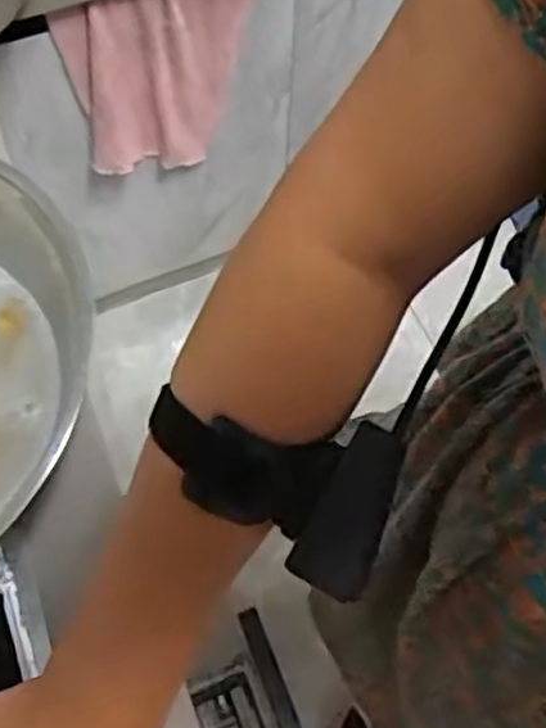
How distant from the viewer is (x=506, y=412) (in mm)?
387

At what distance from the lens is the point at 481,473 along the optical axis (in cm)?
40.1

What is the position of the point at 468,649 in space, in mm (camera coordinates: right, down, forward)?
(98, 139, 429)

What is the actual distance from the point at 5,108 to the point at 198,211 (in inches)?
15.38

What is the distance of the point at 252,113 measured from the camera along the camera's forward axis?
1125 millimetres

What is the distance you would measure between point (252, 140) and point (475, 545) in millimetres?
900

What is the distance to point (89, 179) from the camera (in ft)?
3.610

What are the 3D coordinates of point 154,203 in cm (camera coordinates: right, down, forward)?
(-17.9, -24.6, 119.7)

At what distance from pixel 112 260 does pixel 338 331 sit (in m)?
0.993

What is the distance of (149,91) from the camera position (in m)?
0.975

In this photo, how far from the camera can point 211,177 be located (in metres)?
1.204

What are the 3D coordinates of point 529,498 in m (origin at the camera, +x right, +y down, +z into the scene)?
(0.110, 0.055, 0.358)

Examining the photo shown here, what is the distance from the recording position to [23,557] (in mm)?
537

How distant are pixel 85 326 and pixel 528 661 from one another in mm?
291

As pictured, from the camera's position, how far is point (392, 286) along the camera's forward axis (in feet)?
1.124

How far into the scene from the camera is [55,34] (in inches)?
33.88
